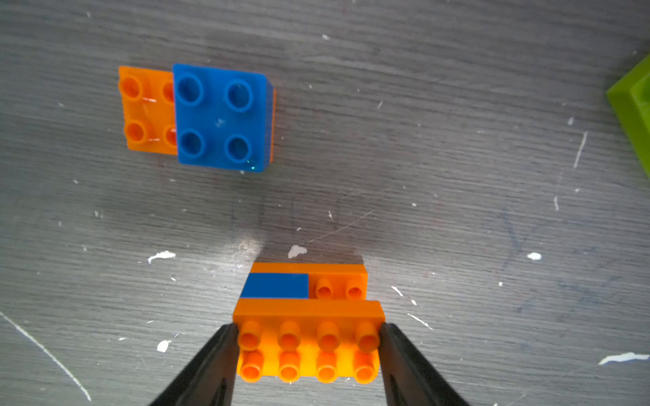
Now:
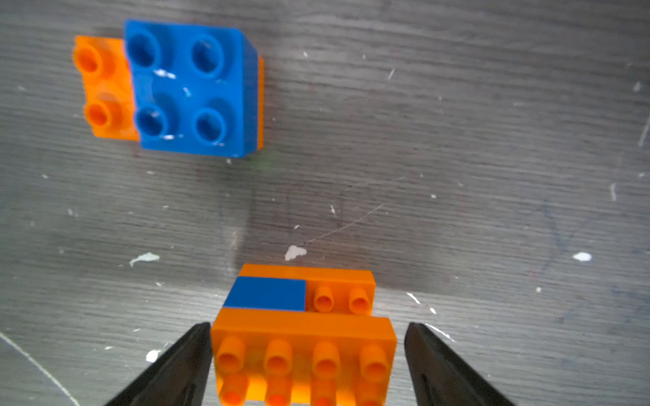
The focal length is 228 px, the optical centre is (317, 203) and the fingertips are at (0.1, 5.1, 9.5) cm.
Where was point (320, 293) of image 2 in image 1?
[321, 285]
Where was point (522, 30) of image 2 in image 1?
[482, 74]
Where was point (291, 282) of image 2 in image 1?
[296, 276]
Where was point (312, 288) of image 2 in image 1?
[314, 280]
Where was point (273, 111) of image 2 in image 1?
[281, 131]
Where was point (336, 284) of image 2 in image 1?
[334, 276]
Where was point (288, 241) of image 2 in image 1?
[291, 241]
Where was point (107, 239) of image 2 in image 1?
[128, 238]
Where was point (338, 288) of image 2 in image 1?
[336, 280]
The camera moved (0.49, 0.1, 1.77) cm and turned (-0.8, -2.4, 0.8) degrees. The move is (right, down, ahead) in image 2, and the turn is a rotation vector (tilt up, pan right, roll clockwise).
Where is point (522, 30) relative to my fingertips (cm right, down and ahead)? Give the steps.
Match in image 1: (482, 74)
Lens distortion: small
Corrected for the turn = (482, 74) rotated by (0.8, 2.4, -0.8) degrees = (497, 63)
Shift in y = 63 - 30 = 33 px
Pixels from centre = 63 - 203 = -140 px
Depth = (focal length × move down - pixels from centre × move ahead) / shift = (228 × 0.1 - (-140) × 1.77) / 33 = (22.8 - (-247.8)) / 33 = 270.6 / 33 = 8.2 cm
Right of the camera ≈ 7.4 cm
Down from the camera ≈ -5.9 cm
From the fingertips = (right, down, depth) - fingertips = (7.4, -5.9, 8.2) - (0.1, 5.1, 9.5) = (7.3, -11.0, -1.3) cm
Would the fingertips close on that exact spot? no
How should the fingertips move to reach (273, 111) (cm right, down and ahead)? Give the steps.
Match in image 1: (281, 131)
Lens distortion: small
Corrected for the turn = (281, 131) rotated by (0.8, 2.4, -0.8) degrees = (290, 128)
Shift in x = 290 - 273 = 17 px
Pixels from centre = 290 - 317 = -27 px
Depth = (focal length × move right - pixels from centre × move ahead) / shift = (228 × 0.49 - (-27) × 1.77) / 17 = (111.72 - (-47.79)) / 17 = 159.51 / 17 = 9.4 cm
Right of the camera ≈ -1.8 cm
Down from the camera ≈ -3.6 cm
From the fingertips = (right, down, depth) - fingertips = (-1.8, -3.6, 9.4) - (0.1, 5.1, 9.5) = (-1.9, -8.7, -0.1) cm
Would the fingertips close on that exact spot? no
